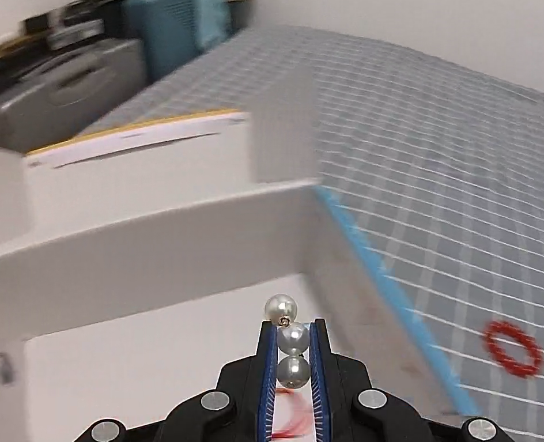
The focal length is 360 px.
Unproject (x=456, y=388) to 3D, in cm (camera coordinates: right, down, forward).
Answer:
(11.1, 9.9, 17.5)

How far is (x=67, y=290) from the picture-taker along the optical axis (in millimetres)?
283

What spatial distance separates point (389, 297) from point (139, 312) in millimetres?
244

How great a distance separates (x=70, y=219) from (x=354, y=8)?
41.23 inches

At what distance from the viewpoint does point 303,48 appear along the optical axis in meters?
0.98

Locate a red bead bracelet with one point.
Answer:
(513,348)

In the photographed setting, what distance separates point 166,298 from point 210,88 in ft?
2.02

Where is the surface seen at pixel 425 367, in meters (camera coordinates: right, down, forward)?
(0.098, 0.092, 0.197)

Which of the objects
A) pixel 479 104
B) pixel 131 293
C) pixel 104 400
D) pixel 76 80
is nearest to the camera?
pixel 104 400

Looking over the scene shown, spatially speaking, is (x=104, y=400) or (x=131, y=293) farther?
(x=131, y=293)

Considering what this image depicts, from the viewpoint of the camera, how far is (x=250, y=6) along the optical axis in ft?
3.73

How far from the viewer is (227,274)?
1.133 feet

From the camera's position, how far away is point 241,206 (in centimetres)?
29.7

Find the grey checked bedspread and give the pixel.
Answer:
[467, 195]

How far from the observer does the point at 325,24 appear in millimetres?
1074

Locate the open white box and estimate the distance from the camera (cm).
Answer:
(156, 269), 30.8 cm

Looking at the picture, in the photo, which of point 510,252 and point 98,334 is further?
point 510,252

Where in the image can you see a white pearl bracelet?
(293,340)

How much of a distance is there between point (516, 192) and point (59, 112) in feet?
3.14

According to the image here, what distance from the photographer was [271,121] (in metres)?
0.42

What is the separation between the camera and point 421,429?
0.06m
